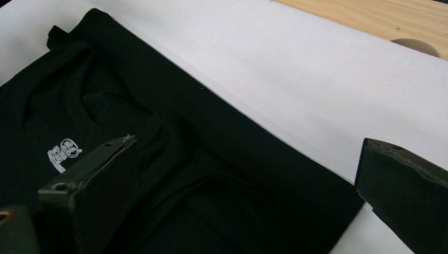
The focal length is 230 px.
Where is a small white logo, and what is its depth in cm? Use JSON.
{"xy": [64, 153], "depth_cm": 21.5}
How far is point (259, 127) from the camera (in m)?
0.19
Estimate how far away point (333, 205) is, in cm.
15.3
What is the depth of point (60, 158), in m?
0.21
